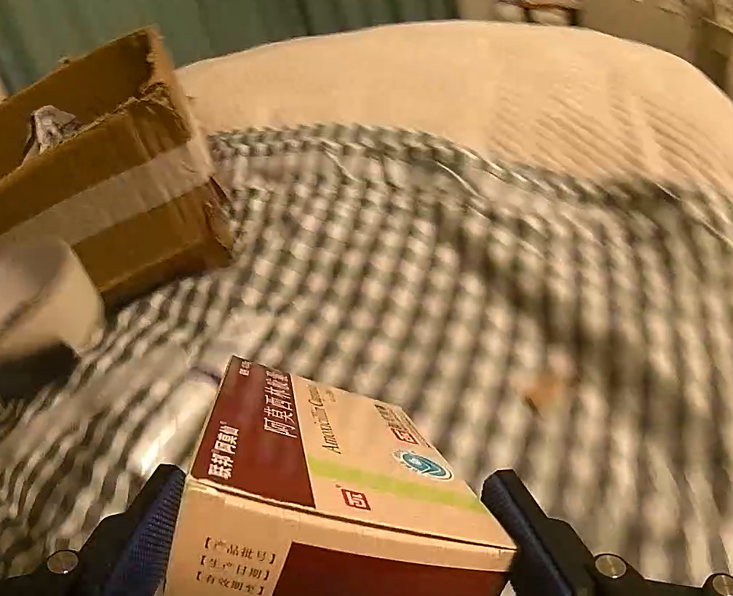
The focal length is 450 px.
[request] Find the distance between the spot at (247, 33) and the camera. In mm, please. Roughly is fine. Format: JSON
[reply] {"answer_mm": 1863}
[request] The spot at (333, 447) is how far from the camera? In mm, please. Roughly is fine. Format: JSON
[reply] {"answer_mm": 110}
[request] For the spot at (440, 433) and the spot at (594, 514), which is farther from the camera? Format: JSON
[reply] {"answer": "spot at (440, 433)"}
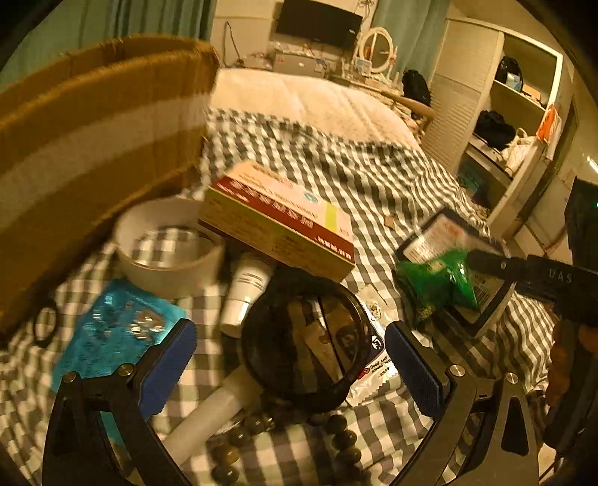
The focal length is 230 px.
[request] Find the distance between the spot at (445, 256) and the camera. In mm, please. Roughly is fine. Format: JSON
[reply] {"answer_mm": 166}
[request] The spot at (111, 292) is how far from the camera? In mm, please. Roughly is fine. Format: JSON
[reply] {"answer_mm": 119}
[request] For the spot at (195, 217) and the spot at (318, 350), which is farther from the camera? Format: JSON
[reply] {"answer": "spot at (195, 217)"}
